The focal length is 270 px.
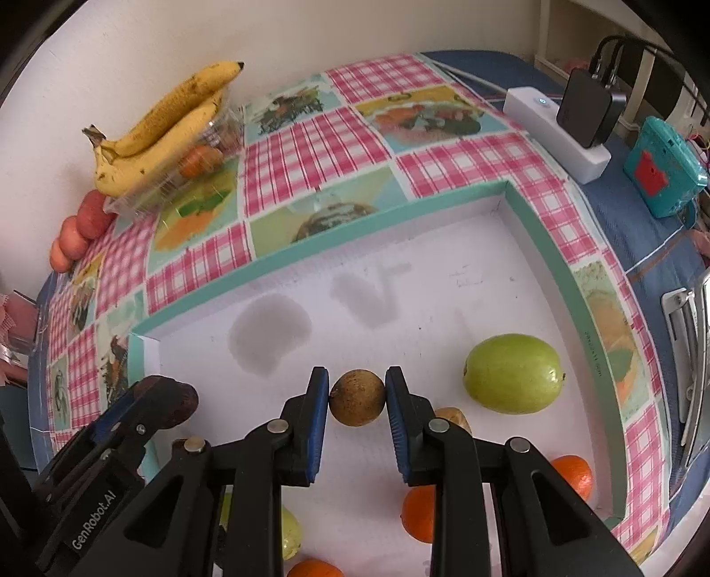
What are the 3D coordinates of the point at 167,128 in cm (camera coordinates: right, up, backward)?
(-20.2, 19.0, -19.5)

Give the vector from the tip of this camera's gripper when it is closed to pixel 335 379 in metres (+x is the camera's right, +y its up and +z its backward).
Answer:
(-0.011, -0.004, -0.015)

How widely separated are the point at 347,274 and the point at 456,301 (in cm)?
6.5

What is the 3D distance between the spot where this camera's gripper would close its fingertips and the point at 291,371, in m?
0.043

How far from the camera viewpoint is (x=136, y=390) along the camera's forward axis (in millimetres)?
124

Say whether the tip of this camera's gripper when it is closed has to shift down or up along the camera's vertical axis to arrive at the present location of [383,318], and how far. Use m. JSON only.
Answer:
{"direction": "up", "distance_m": 0.029}

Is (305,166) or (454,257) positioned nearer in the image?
(454,257)

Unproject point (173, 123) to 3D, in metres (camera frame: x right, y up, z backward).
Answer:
(-0.193, 0.194, -0.193)

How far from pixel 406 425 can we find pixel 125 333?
0.267 meters

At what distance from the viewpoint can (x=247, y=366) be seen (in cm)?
15.7

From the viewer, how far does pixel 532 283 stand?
137 millimetres

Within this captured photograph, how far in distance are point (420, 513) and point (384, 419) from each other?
5.4 centimetres

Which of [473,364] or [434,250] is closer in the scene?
[473,364]

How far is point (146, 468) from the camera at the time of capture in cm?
12.2

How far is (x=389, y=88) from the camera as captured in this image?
0.754 ft

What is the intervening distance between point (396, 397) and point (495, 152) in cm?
19.2

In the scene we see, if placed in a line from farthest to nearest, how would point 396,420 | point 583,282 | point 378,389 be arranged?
1. point 583,282
2. point 378,389
3. point 396,420

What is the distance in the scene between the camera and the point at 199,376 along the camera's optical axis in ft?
0.533

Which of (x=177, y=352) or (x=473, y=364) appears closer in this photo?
(x=473, y=364)

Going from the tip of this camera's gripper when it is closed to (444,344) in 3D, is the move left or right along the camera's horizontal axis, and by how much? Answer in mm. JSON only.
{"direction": "right", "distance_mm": 47}

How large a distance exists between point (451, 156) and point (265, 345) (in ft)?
0.605

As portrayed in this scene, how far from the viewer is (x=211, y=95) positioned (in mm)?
190

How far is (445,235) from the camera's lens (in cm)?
15.7

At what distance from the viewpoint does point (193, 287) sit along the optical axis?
0.187 m

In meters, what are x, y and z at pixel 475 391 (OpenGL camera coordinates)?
(0.055, -0.039, -0.110)

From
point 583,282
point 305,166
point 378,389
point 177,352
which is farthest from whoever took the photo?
point 305,166

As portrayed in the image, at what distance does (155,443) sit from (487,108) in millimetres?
407
